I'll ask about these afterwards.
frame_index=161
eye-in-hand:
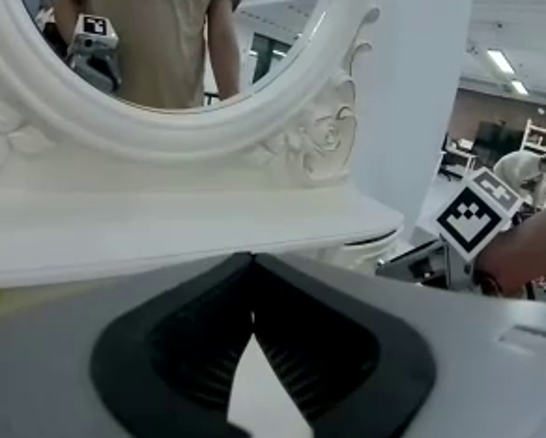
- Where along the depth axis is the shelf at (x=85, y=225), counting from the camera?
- 24.0 centimeters
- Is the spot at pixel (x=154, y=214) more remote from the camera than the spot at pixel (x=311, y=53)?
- no
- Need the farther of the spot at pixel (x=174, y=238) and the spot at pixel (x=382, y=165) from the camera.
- the spot at pixel (x=382, y=165)
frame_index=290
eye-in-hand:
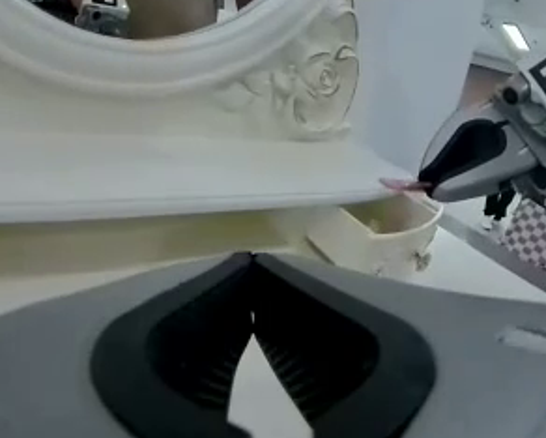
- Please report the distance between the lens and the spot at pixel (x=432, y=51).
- 49.9 centimeters
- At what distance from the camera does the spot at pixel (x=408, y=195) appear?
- 38.1 centimeters
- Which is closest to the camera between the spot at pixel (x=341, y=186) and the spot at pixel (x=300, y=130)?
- the spot at pixel (x=341, y=186)
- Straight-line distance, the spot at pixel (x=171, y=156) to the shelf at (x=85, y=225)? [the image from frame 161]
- 11.7 centimeters
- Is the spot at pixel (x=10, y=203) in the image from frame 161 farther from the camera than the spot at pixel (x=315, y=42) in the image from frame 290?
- no
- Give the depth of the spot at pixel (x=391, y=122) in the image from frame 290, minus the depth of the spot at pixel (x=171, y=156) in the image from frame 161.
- 23.1 centimeters
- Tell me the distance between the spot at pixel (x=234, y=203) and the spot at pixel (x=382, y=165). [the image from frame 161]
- 41.0 centimeters
